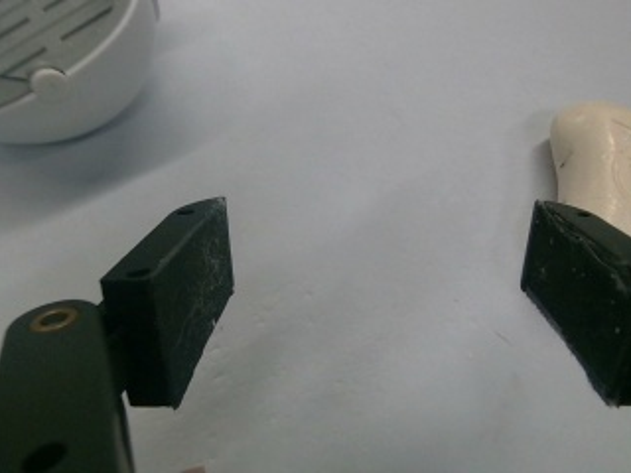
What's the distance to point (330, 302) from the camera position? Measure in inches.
Estimated at 6.2 inches.

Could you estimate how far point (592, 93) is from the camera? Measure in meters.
Estimated at 0.215 meters.

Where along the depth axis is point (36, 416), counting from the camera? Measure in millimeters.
Point (36, 416) sits about 55 millimeters away.

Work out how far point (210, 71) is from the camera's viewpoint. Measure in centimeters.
Depth: 20.0 centimeters.

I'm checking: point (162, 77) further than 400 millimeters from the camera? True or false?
False.

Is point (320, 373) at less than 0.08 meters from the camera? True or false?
False.

